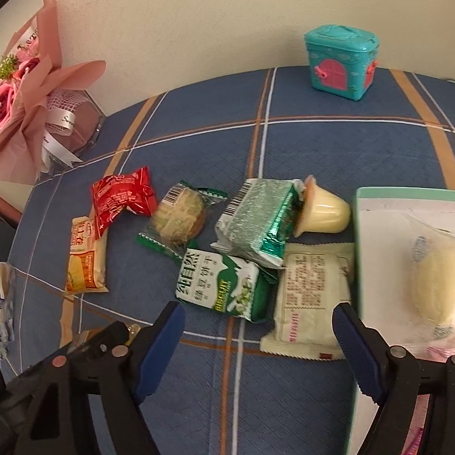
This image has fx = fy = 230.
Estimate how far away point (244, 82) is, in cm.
29.1
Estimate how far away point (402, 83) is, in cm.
23.1
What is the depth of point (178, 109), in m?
0.299
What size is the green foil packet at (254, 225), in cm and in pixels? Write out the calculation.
Real size ≈ 6.3 cm
Edge pixels: (244, 258), (270, 179)
Size in pixels = √((270 - 244)² + (258 - 179)²) = 83 px
